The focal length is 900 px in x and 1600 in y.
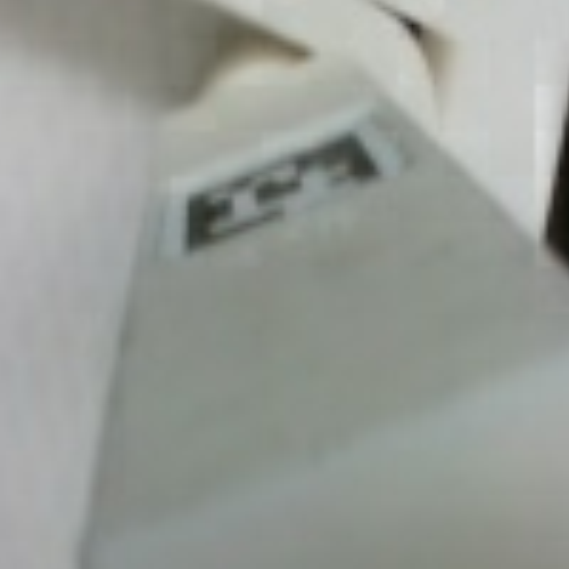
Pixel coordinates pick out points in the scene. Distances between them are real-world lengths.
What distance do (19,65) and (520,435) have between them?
0.13m

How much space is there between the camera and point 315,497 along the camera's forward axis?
0.202 ft

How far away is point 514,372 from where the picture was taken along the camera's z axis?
6.5cm

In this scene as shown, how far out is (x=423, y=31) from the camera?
0.15 meters

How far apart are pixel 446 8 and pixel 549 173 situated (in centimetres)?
2.4

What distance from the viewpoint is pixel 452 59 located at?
0.489ft

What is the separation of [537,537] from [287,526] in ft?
0.07

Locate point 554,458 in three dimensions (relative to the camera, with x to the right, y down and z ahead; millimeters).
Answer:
(20, 7, 66)

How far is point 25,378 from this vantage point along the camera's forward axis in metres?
0.18

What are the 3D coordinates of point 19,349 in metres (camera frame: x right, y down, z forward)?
(-0.052, 0.007, 0.178)

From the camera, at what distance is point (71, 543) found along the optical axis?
18.4 cm

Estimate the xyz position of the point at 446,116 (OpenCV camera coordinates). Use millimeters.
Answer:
(27, -16, 150)

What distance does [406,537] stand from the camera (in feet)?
0.22

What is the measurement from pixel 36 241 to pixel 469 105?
0.08 meters

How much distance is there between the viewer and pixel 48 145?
0.17 m

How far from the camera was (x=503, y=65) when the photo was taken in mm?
149
